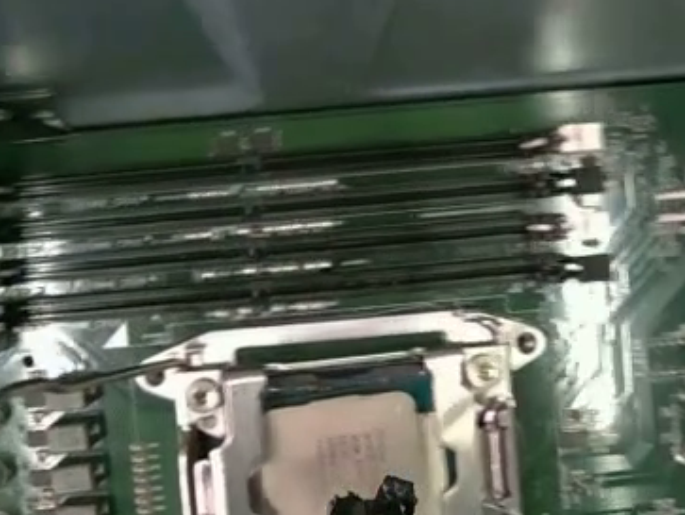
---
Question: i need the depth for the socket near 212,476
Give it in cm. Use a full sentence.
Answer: The depth of the socket near 212,476 is 18.2 centimeters.

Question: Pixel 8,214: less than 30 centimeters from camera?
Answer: Yep.

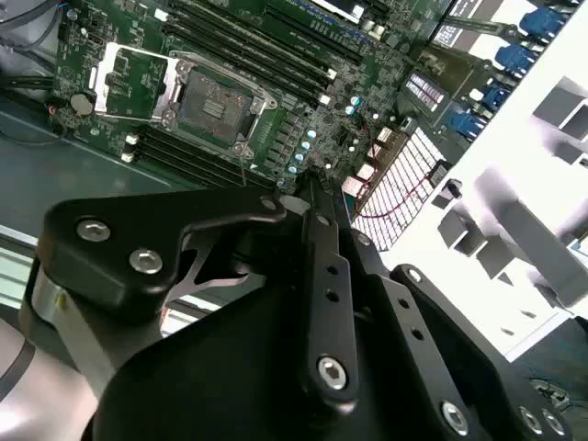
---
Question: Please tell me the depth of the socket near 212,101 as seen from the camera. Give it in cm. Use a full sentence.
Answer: The depth at the socket near 212,101 is 33.4 centimeters.

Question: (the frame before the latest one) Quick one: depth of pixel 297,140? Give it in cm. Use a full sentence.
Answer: Relative to the camera, pixel 297,140 sits at a depth of 18.8 centimeters.

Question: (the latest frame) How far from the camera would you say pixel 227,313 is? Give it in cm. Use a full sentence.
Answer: The estimated depth of pixel 227,313 from the camera is 7.8 centimeters.

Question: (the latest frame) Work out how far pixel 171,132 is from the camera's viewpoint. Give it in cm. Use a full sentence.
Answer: The camera sees pixel 171,132 at a depth of 35.3 centimeters.

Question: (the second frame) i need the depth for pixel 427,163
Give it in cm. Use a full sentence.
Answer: The depth at pixel 427,163 is 25.9 centimeters.

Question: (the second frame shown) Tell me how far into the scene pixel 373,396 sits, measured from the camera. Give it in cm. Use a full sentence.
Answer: Along the camera's viewing axis, pixel 373,396 is 7.3 centimeters out.

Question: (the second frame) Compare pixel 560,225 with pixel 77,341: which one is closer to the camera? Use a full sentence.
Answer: Between pixel 560,225 and pixel 77,341, the one closer to the camera is pixel 77,341.

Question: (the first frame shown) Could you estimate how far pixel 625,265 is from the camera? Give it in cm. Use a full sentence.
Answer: From the lens, pixel 625,265 is about 19.5 centimeters away.

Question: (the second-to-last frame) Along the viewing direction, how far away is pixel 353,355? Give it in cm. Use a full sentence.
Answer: Along the camera's viewing axis, pixel 353,355 is 19.1 centimeters out.

